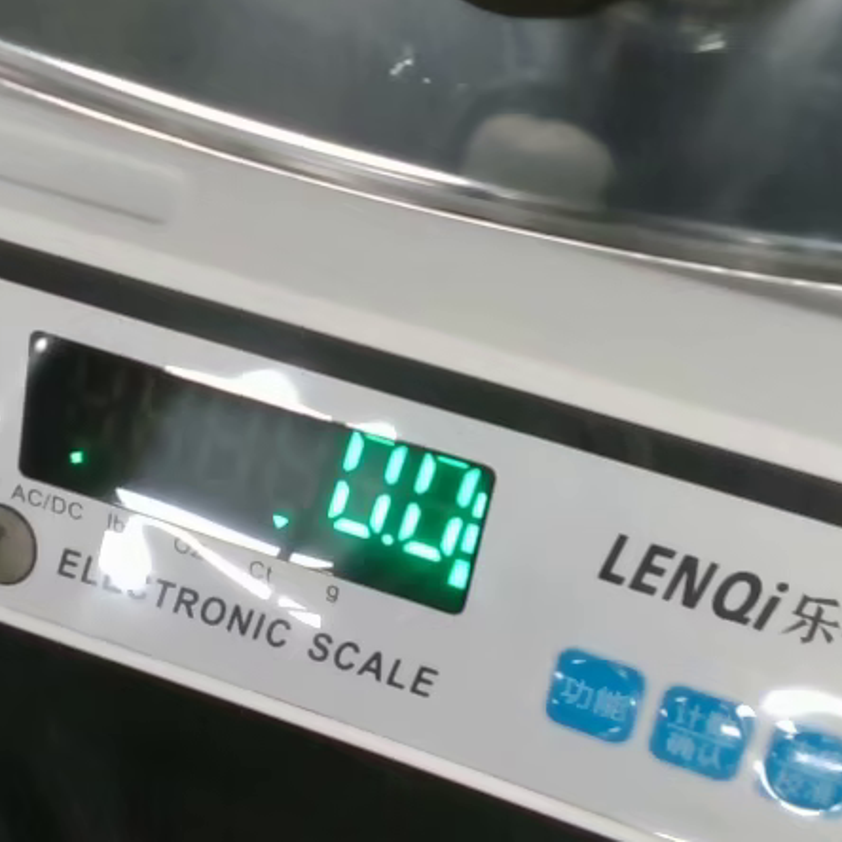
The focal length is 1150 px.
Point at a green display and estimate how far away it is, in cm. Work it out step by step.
Position in the image: (380, 511)
Edge pixels: (26, 401), (479, 542)
Span in pixels = sqrt((479 - 26)^2 + (542 - 401)^2) = 474 px
Physical span: about 7.5 cm
Distance from the camera = focal length * physical span / span in pixels = 1150 * 7.5 / 474 = 18.2 cm
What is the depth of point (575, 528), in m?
0.170
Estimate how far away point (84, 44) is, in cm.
17.4
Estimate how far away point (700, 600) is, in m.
0.168
